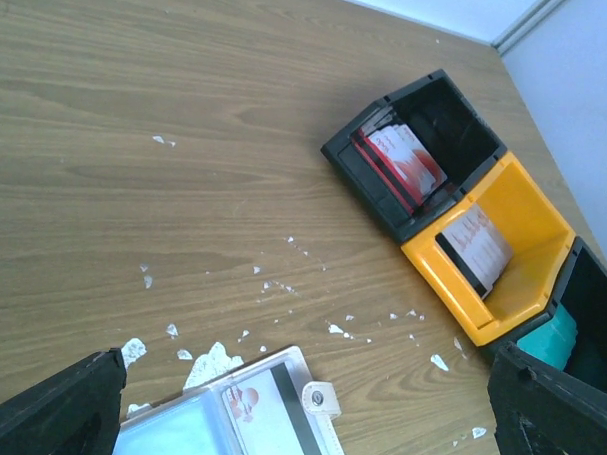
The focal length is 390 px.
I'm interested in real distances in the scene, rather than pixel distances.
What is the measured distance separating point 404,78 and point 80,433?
0.563 m

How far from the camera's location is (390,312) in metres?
0.366

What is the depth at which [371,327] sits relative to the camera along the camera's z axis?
0.350 meters

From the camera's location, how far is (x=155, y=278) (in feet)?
0.923

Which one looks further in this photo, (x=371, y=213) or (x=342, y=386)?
(x=371, y=213)

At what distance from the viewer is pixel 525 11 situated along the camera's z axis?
726mm

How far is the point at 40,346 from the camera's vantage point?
0.234 m

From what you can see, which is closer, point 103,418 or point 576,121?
point 103,418

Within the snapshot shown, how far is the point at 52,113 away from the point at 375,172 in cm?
27.3

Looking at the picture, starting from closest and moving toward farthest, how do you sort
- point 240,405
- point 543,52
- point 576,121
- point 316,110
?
point 240,405 → point 316,110 → point 576,121 → point 543,52

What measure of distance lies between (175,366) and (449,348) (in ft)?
0.853

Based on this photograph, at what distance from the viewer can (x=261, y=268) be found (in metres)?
0.324

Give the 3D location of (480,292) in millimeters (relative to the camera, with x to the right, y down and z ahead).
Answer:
(186, 68, 410)

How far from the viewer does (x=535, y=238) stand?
453 mm

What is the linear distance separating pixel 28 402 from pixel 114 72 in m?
0.335

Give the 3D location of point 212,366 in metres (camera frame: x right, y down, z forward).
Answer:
(-0.064, 0.098, 0.275)

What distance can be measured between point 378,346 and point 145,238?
0.704ft

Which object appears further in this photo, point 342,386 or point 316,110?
point 316,110

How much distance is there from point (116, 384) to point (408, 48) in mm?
617

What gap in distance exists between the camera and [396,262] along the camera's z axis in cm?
39.6

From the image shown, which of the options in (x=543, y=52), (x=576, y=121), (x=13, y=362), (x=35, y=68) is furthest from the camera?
(x=543, y=52)

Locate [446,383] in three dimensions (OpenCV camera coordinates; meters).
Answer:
(0.133, 0.146, 0.362)

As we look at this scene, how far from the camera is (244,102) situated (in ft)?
1.284
